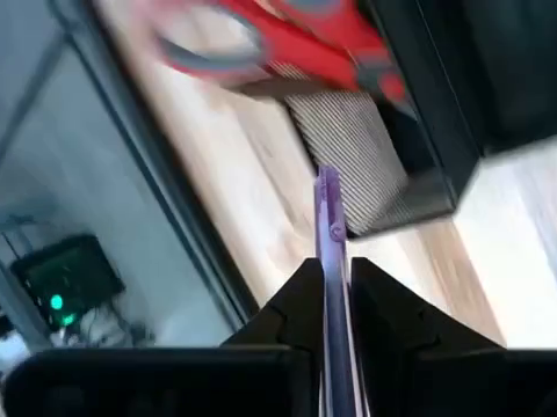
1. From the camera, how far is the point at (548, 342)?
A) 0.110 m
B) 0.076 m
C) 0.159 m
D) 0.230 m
D)
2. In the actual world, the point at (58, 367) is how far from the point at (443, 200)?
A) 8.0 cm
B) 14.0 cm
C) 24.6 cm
B)
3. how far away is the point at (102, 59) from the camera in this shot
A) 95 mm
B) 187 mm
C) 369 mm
C)
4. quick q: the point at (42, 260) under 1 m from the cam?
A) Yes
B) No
B)
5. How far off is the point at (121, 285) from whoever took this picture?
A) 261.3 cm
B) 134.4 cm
A)
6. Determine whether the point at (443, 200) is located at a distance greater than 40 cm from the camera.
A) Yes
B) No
B)
